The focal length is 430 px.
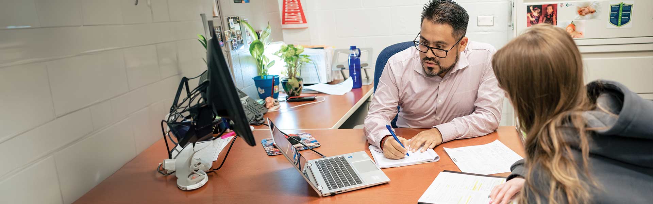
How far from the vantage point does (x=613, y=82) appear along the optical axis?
79 centimetres

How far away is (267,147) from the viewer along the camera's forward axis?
1698 mm

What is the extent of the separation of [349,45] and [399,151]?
2.10 m

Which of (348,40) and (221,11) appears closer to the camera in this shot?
(221,11)

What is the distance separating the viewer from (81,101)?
1428 mm

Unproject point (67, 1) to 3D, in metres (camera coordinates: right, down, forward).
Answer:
(-0.82, -0.32, 1.38)

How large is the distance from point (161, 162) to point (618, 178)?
143cm

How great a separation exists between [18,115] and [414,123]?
1533 mm

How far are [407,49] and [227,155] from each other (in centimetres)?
97

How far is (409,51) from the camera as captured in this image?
1991 mm

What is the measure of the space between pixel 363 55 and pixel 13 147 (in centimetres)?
251

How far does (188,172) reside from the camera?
4.54ft

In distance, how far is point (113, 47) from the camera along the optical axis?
5.16 feet

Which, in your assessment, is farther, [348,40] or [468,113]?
[348,40]

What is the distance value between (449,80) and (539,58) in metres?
1.08

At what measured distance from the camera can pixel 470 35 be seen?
10.4ft

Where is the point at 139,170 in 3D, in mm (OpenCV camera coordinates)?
(-675, 248, 1565)

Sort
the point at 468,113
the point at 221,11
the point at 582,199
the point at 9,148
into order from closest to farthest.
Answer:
1. the point at 582,199
2. the point at 9,148
3. the point at 468,113
4. the point at 221,11

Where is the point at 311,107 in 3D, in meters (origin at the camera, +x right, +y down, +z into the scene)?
(-0.08, 0.03, 2.39)

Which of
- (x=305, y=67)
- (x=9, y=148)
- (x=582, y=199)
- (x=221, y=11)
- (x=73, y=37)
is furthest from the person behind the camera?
(x=305, y=67)

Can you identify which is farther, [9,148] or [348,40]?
[348,40]

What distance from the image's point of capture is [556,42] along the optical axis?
814mm

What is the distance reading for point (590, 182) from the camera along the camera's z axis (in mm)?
768
